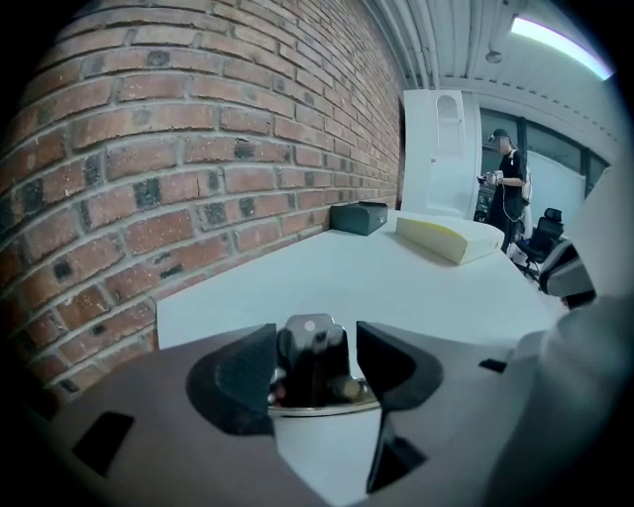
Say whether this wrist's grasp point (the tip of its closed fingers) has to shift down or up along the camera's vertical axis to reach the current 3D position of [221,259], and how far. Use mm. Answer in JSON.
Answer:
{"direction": "up", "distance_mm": 41}

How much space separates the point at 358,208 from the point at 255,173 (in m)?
0.302

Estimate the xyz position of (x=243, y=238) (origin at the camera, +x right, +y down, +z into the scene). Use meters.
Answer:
(-0.154, -0.032, 0.288)

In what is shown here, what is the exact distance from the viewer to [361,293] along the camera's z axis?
0.691 feet

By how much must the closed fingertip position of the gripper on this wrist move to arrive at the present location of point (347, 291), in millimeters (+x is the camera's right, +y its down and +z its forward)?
(35, 4, 106)

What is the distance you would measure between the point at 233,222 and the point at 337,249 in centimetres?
23.9

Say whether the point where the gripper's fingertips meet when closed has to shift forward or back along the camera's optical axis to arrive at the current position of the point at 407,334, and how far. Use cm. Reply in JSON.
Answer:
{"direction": "back", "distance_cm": 4.4}

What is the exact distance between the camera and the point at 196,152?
6.81 inches

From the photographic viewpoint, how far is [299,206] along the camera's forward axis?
392mm

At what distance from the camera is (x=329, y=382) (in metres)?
0.085

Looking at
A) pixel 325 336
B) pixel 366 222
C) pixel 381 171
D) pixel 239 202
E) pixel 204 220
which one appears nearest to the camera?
pixel 325 336

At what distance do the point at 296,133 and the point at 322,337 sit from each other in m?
0.423

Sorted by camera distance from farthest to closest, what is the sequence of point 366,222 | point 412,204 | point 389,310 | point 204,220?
point 412,204
point 366,222
point 204,220
point 389,310

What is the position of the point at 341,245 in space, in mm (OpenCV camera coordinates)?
(60, -22, 386)

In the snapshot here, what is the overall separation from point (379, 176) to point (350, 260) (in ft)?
2.661

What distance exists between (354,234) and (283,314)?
1.183ft

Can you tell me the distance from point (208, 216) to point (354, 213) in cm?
38.5

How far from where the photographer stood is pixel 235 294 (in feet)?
0.685

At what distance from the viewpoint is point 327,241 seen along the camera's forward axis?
41.2cm

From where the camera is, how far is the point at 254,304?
19.2 centimetres

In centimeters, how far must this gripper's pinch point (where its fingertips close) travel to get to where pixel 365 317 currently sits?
8.0

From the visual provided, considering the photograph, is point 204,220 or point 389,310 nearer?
point 389,310

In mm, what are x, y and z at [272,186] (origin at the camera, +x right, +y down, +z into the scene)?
(-101, -150, 311)

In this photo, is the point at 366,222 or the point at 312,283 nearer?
the point at 312,283

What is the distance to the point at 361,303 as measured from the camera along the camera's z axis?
19.1 cm

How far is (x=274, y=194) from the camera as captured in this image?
32.0 centimetres
